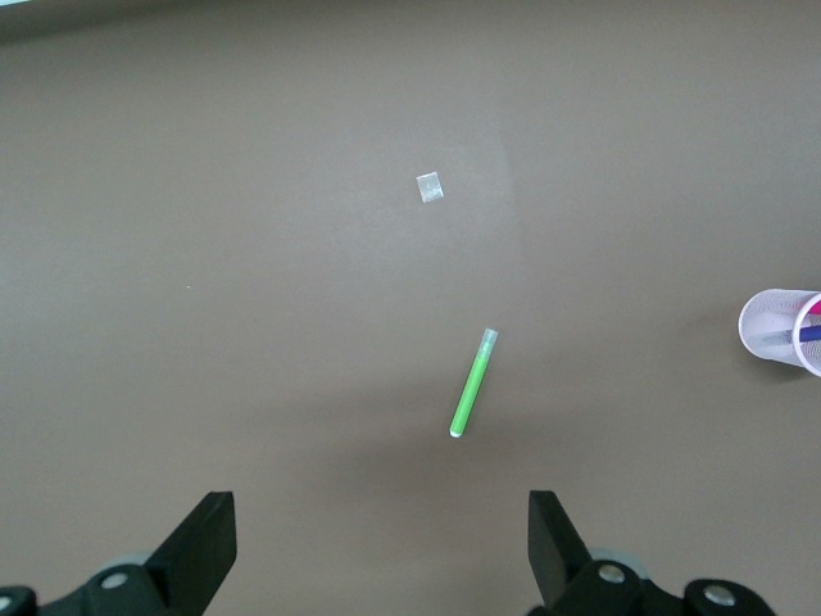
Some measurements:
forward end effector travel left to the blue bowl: Not in the image.
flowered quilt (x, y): Not in this picture.
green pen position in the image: (471,399)
